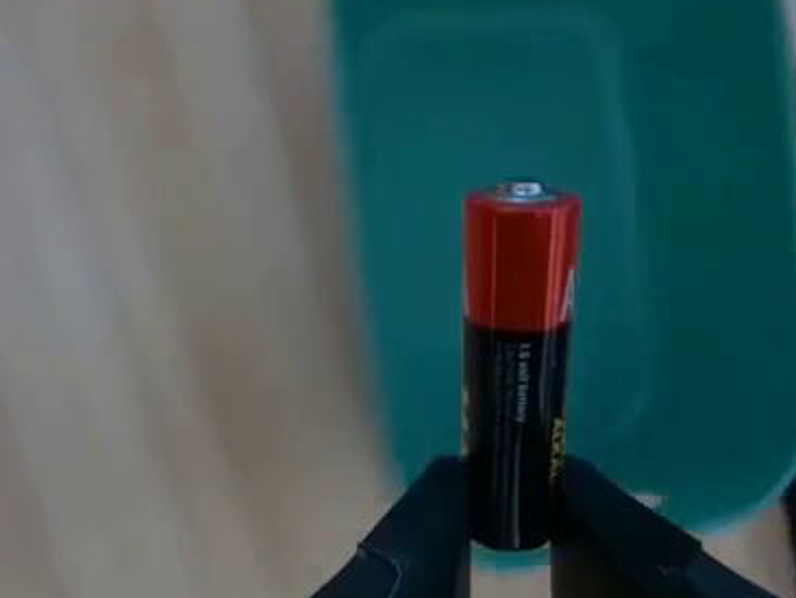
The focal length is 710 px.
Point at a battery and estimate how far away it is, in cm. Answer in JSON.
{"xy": [520, 214], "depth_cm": 7.9}
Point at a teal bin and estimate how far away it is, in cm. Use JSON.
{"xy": [597, 83], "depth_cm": 20.3}
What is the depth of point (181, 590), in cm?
19.5
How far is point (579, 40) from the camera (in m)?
0.199
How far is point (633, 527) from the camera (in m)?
0.080
